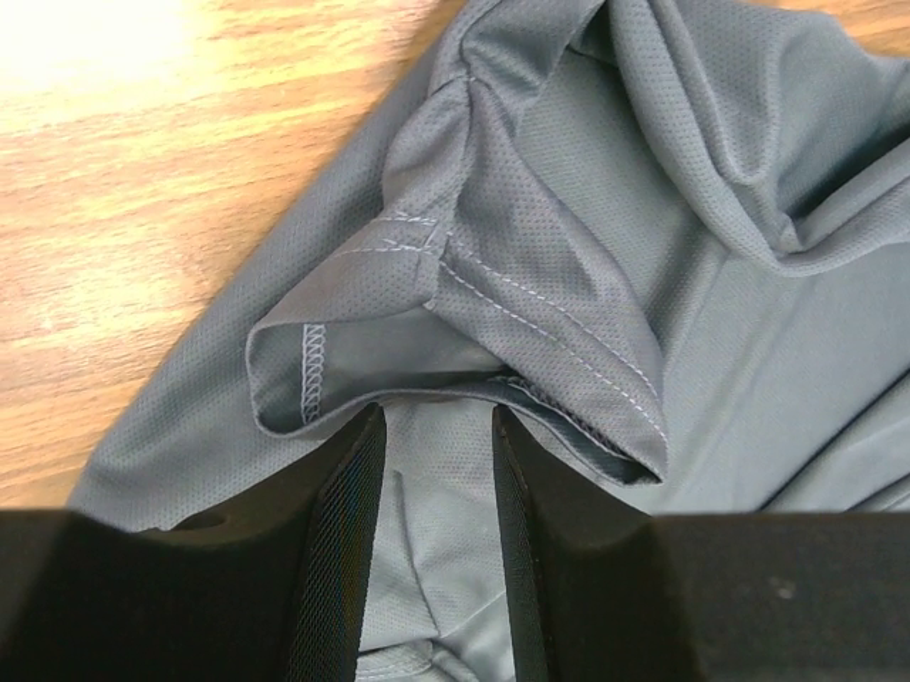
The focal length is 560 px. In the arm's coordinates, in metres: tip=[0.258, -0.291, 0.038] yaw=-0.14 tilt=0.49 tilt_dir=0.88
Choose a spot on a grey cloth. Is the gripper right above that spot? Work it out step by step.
Grey cloth: pixel (617, 220)
Where the gripper would land: (423, 390)
Gap right in the image ≈ 0.059 m
Gap up in the image ≈ 0.044 m
Image right, in the arm's axes = (cos(yaw), sin(yaw)) = (cos(-0.14), sin(-0.14)) = (0.990, -0.140)
Image up, in the arm's axes = (-sin(yaw), cos(yaw)) = (0.140, 0.990)
Move = gap right × image right + gap up × image up = 0.059 × (0.990, -0.140) + 0.044 × (0.140, 0.990) = (0.065, 0.035) m
New position = tip + move = (0.258, -0.291) + (0.065, 0.035) = (0.323, -0.256) m
Length of the move = √(0.065² + 0.035²) = 0.074 m
Lined up (within 0.02 m)? 0.074 ≥ 0.02, so no
